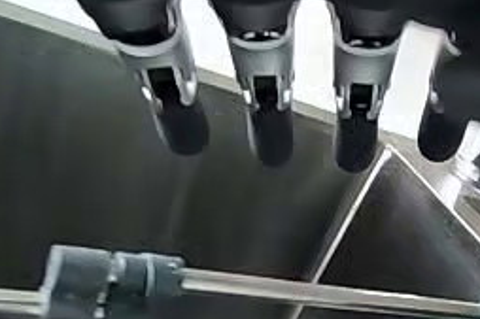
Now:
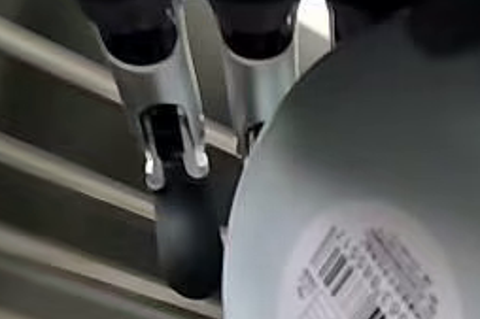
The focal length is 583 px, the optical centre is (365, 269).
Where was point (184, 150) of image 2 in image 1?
moved
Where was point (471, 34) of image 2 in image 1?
on the gripper
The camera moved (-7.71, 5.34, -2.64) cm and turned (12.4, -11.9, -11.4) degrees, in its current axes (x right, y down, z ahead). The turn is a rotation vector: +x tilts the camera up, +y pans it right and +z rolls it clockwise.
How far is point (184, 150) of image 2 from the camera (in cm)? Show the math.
Match in image 1: it moved, so can't triangulate
Depth by eye ~ 14.7 cm
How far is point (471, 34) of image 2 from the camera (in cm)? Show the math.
Match in image 1: it moves with the camera, so can't triangulate
Depth by eye ~ 6.3 cm
